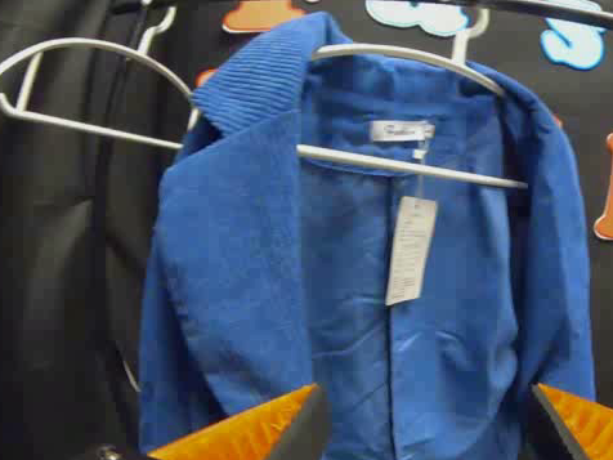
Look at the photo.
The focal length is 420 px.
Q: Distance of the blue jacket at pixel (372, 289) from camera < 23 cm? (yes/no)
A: No
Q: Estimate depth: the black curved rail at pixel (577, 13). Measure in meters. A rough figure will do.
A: I'd say 0.25 m.
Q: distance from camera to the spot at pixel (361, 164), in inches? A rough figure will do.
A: Around 11 in.
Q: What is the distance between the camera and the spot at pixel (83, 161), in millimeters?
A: Approximately 839 mm.
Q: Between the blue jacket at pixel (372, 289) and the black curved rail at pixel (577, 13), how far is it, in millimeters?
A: The distance is about 327 mm.
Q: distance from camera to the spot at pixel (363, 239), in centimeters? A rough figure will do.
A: 31 cm or so.
